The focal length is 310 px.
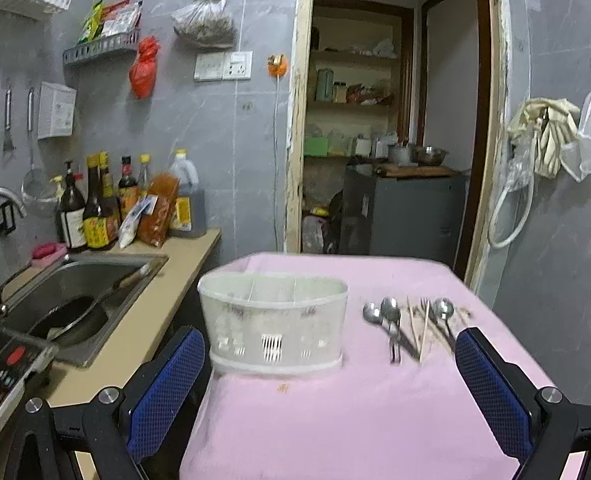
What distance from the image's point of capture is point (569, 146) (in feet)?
1.884

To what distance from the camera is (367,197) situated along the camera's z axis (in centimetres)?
139.4

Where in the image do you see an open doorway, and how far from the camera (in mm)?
(386, 119), 2129 mm

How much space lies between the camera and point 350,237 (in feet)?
5.538

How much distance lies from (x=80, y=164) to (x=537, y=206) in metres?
1.584

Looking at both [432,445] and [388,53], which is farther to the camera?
[388,53]

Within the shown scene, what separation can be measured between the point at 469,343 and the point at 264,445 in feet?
0.925

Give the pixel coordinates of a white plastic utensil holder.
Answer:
(274, 323)

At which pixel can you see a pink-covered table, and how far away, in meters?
[359, 421], 0.311 meters

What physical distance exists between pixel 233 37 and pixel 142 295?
0.719 meters

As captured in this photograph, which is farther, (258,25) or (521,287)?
(521,287)

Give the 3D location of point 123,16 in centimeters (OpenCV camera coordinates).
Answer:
(-54.1, -66.2, 64.0)

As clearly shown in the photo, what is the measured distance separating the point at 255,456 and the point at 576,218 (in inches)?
39.11

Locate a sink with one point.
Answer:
(58, 284)

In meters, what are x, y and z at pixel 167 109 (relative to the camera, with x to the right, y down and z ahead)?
(-0.400, -0.393, 0.830)

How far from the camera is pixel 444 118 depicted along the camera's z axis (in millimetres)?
1536

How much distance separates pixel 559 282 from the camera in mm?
708

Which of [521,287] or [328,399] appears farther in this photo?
[521,287]

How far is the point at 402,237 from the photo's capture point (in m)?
1.375

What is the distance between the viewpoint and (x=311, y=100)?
2015mm

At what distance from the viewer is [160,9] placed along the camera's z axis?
0.712 m
